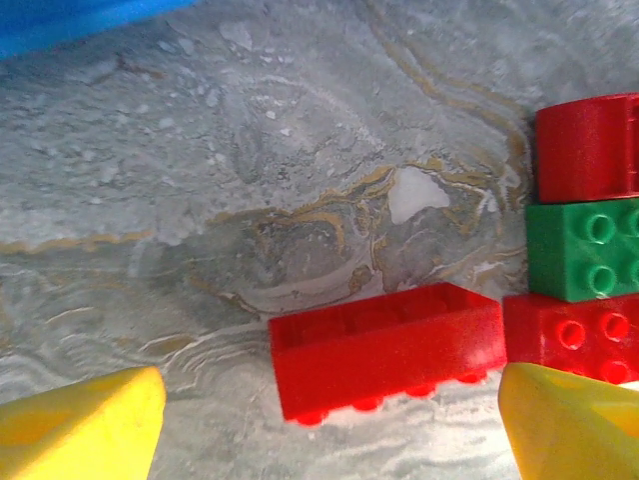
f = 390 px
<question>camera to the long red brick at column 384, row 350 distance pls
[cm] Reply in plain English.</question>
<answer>Roughly 10 cm.</answer>
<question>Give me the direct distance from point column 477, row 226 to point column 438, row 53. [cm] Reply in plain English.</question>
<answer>Somewhere around 6 cm.</answer>
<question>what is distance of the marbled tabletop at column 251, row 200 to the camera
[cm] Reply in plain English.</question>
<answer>The depth is 12 cm.</answer>
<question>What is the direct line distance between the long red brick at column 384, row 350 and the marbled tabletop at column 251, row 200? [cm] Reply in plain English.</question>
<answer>Around 6 cm.</answer>
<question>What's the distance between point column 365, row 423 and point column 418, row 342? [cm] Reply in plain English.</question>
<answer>Estimated: 5 cm.</answer>
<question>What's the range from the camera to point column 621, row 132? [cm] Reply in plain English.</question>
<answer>About 12 cm from the camera.</answer>
